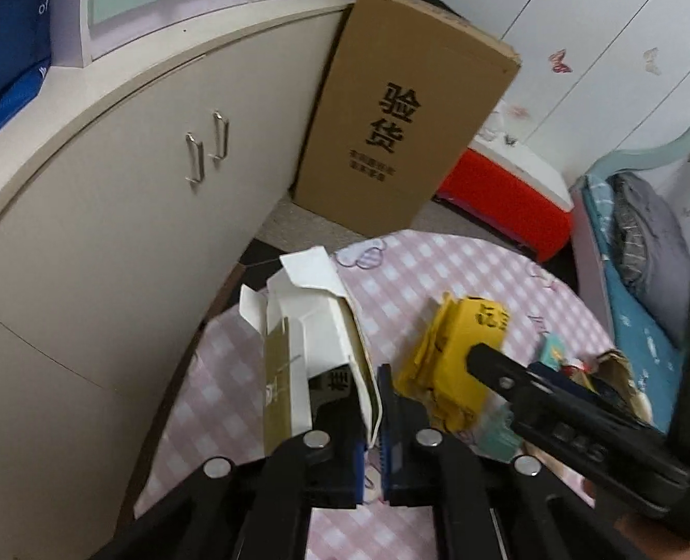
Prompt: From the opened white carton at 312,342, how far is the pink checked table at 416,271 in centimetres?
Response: About 18.6 cm.

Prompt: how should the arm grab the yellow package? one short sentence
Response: Grip it gently around the middle, since it looks soft and crumpled.

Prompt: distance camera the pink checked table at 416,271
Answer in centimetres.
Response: About 27.3 cm.

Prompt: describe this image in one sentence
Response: A black gripper reaches over a pink checked tablecloth with an opened white box, a yellow package and some clutter, with curved white cabinets, a big brown cardboard box and a bed around it.

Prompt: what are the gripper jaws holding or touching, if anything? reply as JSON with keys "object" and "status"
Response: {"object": "opened white carton", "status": "jaws at its edge, firm grip not clear"}

